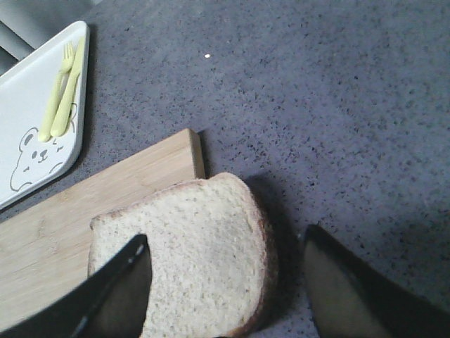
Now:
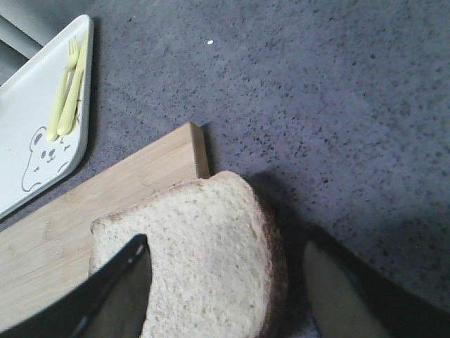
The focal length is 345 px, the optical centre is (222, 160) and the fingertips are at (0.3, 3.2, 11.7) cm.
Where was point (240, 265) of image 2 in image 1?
[236, 255]
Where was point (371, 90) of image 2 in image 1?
[354, 106]
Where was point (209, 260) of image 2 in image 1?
[208, 252]
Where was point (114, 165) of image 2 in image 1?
[110, 166]
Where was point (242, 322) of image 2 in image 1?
[238, 305]
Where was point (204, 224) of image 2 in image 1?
[204, 220]
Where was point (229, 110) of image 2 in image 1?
[225, 119]
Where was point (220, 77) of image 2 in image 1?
[216, 89]
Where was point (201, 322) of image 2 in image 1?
[200, 306]
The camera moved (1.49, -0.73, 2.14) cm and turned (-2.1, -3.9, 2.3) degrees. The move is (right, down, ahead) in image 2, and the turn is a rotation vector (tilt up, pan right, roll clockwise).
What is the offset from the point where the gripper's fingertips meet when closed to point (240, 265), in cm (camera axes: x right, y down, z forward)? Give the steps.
In image 1: (236, 255)
Lens distortion: small
Without the rotation = (236, 255) rotated by (2.1, 3.9, -2.3) degrees = (263, 241)
Shift in y = 241 - 265 = -24 px
Pixels from centre = 241 - 160 = 81 px
Depth = (focal length × move down - pixels from centre × move ahead) / shift = (345 × (-0.73) - 81 × 2.14) / (-24) = (-251.85 - 173.34) / (-24) = -425.19 / (-24) = 17.7 cm
Right of the camera = (x - centre x) × depth / focal length = (240 - 222) × 17.7 / 345 = 0.9 cm
Down from the camera = (y - centre y) × depth / focal length = (265 - 160) × 17.7 / 345 = 5.4 cm
From the fingertips = (right, down, depth) - fingertips = (0.9, 5.4, 17.7) - (0.3, 3.2, 11.7) = (0.6, 2.2, 6.0) cm
Between the fingers? no
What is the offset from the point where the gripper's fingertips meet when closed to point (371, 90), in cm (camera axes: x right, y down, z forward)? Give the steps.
In image 1: (354, 106)
Lens distortion: small
Without the rotation = (354, 106) rotated by (2.1, 3.9, -2.3) degrees = (380, 85)
Shift in x = 380 - 371 = 9 px, too small to triangulate
Depth by eye ≈ 20.9 cm
Right of the camera = (x - centre x) × depth / focal length = (371 - 222) × 20.9 / 345 = 9.0 cm
Down from the camera = (y - centre y) × depth / focal length = (90 - 160) × 20.9 / 345 = -4.2 cm
From the fingertips = (right, down, depth) - fingertips = (9.0, -4.2, 20.9) - (0.3, 3.2, 11.7) = (8.7, -7.4, 9.2) cm
Between the fingers? no
